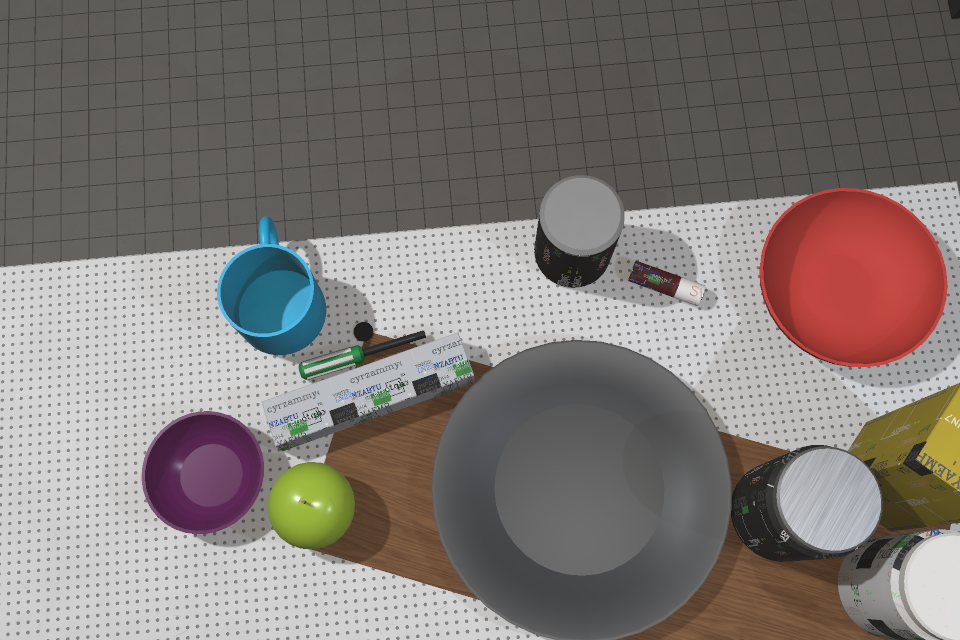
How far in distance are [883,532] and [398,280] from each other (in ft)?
1.651

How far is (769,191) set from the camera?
190.2 cm

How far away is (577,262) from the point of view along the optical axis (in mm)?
923

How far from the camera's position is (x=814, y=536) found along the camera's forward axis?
801mm

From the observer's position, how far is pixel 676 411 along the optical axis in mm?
959

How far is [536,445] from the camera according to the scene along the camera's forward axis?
0.965 meters

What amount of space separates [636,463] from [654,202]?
101.4cm

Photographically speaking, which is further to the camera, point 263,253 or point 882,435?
point 263,253

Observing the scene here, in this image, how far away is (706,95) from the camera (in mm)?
1949

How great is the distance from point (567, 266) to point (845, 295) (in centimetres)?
27.7

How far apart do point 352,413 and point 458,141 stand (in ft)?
3.527

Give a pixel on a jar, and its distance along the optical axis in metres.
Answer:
(807,505), 0.807 metres

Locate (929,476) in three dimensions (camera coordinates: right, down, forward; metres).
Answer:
(0.329, 0.115, 0.767)

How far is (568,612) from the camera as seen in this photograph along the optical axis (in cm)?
91.7

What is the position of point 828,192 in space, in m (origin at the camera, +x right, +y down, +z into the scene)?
(0.325, -0.119, 0.977)

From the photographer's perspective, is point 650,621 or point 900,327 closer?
point 650,621

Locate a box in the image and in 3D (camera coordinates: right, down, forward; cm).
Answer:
[368,392], at (-10.0, 6.5, 94.3)

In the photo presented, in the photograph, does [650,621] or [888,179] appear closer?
[650,621]

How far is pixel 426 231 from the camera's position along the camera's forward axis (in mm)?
1020
